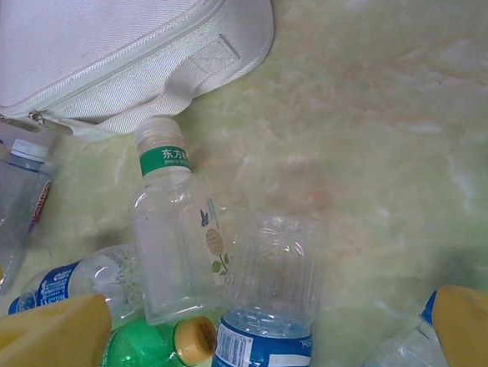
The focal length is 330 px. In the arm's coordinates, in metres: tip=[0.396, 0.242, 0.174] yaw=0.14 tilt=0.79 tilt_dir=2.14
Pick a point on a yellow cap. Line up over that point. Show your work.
Yellow cap: at (196, 340)
Going straight down, the gripper lands at: (355, 282)
Offset right in the picture ≈ -0.104 m
Offset up in the picture ≈ -0.037 m
Picture right, in the arm's axes = (cos(yaw), sin(yaw)) = (cos(0.14), sin(0.14)) = (0.990, 0.140)
Picture up, in the arm's axes = (-sin(yaw), cos(yaw)) = (-0.140, 0.990)
Move = offset right × picture right + offset up × picture up = -0.104 × (0.990, 0.140) + (-0.037) × (-0.140, 0.990) = (-0.098, -0.051) m
New position = tip + move = (0.396, 0.242) + (-0.098, -0.051) = (0.298, 0.191) m
Distance to move = √((-0.098)² + (-0.051)²) = 0.110 m
Already lined up (within 0.02 m)? 0.110 ≥ 0.02, so no
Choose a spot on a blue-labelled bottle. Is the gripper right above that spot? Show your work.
Blue-labelled bottle: at (269, 313)
Going straight down, the gripper lands at: (355, 282)
Offset right in the picture ≈ -0.044 m
Offset up in the picture ≈ -0.016 m
Picture right, in the arm's axes = (cos(yaw), sin(yaw)) = (cos(0.14), sin(0.14)) = (0.990, 0.140)
Picture up, in the arm's axes = (-sin(yaw), cos(yaw)) = (-0.140, 0.990)
Move = offset right × picture right + offset up × picture up = -0.044 × (0.990, 0.140) + (-0.016) × (-0.140, 0.990) = (-0.041, -0.022) m
New position = tip + move = (0.396, 0.242) + (-0.041, -0.022) = (0.355, 0.220) m
Distance to move = √((-0.041)² + (-0.022)²) = 0.047 m
Lined up (within 0.02 m)? 0.047 ≥ 0.02, so no
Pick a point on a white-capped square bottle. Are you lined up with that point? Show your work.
White-capped square bottle: at (174, 246)
Going straight down, the gripper lands at: (355, 282)
Offset right in the picture ≈ -0.111 m
Offset up in the picture ≈ 0.027 m
Picture right, in the arm's axes = (cos(yaw), sin(yaw)) = (cos(0.14), sin(0.14)) = (0.990, 0.140)
Picture up, in the arm's axes = (-sin(yaw), cos(yaw)) = (-0.140, 0.990)
Move = offset right × picture right + offset up × picture up = -0.111 × (0.990, 0.140) + 0.027 × (-0.140, 0.990) = (-0.114, 0.011) m
New position = tip + move = (0.396, 0.242) + (-0.114, 0.011) = (0.282, 0.253) m
Distance to move = √((-0.114)² + 0.011²) = 0.115 m
Lined up (within 0.02 m)? 0.115 ≥ 0.02, so no
